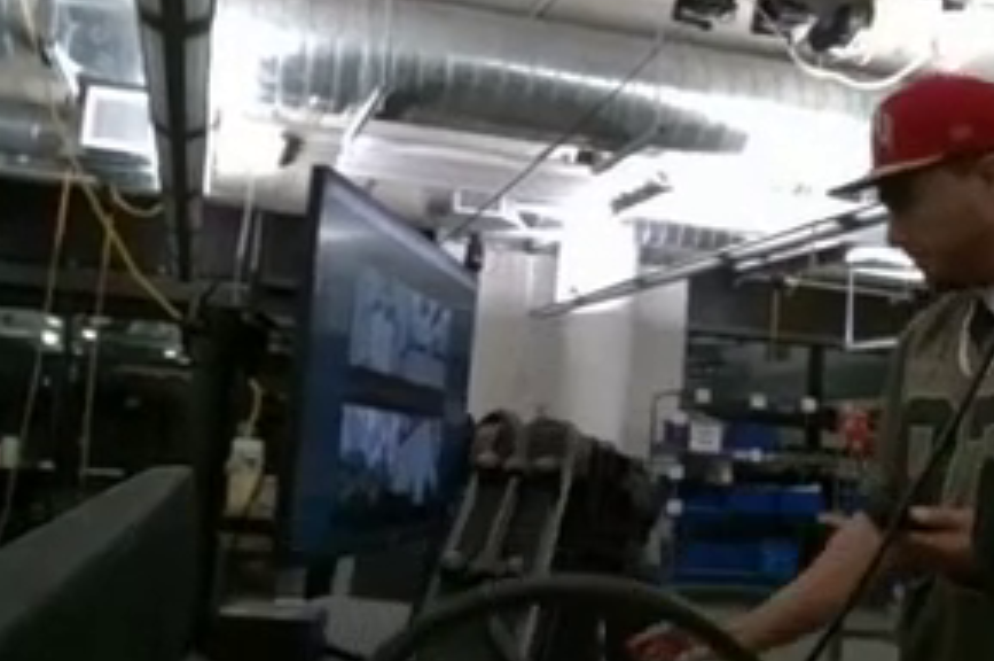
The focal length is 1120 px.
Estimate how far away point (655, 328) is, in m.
5.803
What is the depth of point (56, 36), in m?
4.388
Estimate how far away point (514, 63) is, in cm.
451.1
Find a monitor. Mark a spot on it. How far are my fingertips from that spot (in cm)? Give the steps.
Where the fingertips would meet: at (579, 495), depth ≈ 11.0 cm
Monitor: at (386, 290), depth ≈ 138.5 cm
Forward = object depth - fingertip depth = 138.5 - 11.0 = 127.5 cm
Right of the fingertips ≈ -12.1 cm
Down from the fingertips ≈ -3.1 cm
Total distance = √(forward² + right² + down²) = √(127.5² + (-12.1)² + (-3.1)²) = 128.1 cm
